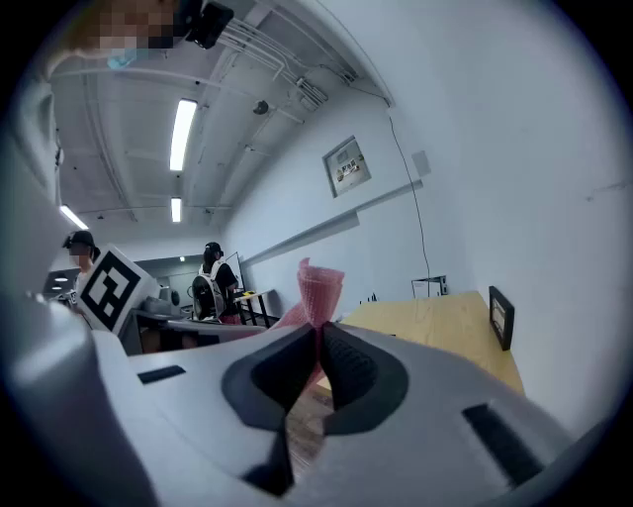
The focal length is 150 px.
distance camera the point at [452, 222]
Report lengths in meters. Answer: 0.87
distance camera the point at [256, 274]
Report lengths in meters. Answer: 3.36
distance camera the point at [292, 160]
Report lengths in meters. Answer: 1.98
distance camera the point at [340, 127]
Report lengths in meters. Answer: 1.38
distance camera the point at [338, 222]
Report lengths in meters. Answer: 1.70
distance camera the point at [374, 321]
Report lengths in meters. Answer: 0.58
